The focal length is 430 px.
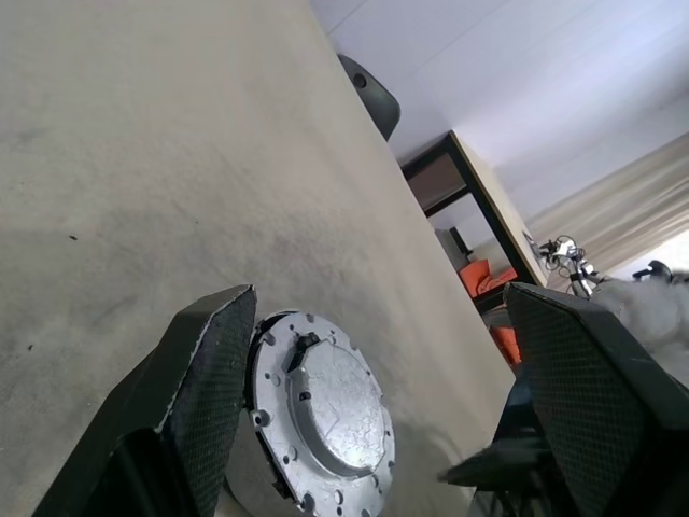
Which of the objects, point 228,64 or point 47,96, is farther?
point 228,64

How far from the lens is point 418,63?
1027mm

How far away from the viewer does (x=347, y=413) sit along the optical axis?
16.4cm

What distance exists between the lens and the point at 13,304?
11.4 centimetres

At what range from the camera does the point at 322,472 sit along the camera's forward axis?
0.144m

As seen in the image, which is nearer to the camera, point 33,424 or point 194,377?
point 194,377

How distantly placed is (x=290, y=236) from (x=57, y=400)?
0.553 ft

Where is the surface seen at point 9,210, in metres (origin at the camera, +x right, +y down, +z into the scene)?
(-0.103, -0.015, 0.126)

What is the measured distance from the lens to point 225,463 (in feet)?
0.261

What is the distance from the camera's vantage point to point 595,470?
6.9 centimetres

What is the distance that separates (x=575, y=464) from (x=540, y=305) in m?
0.031

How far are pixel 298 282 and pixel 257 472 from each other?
0.127m

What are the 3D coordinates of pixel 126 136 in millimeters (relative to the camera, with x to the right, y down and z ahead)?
(-98, -55, 186)

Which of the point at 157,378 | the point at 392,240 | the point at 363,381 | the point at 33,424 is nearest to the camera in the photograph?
the point at 157,378

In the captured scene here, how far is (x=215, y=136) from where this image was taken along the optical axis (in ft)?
0.823

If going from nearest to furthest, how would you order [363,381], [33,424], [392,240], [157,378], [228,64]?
1. [157,378]
2. [33,424]
3. [363,381]
4. [228,64]
5. [392,240]

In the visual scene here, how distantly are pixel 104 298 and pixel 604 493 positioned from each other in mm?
143

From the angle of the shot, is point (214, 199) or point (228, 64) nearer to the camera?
point (214, 199)

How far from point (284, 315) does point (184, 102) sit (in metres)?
0.146

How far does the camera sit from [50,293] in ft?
0.404

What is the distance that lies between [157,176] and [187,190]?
0.016 meters

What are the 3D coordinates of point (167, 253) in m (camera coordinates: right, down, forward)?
(-0.073, -0.002, 0.171)

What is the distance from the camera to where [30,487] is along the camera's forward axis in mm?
97
